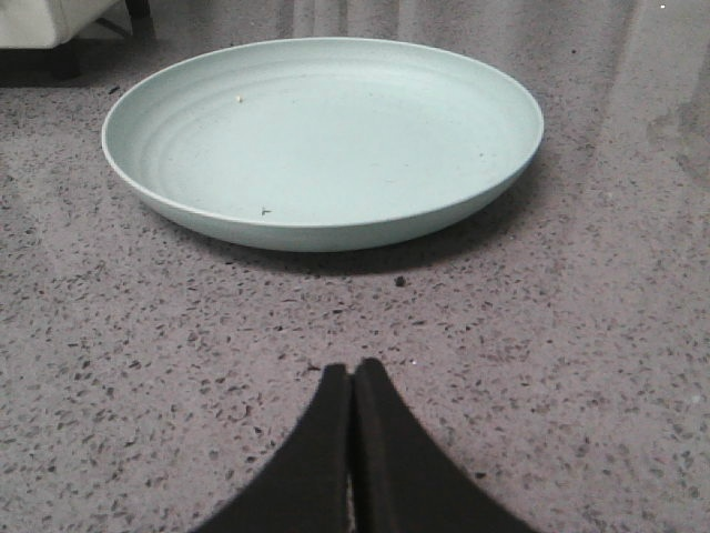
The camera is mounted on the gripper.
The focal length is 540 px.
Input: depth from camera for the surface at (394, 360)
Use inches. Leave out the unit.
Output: 6.7
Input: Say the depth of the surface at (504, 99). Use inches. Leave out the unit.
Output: 11.0
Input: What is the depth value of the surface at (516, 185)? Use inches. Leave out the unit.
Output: 9.9
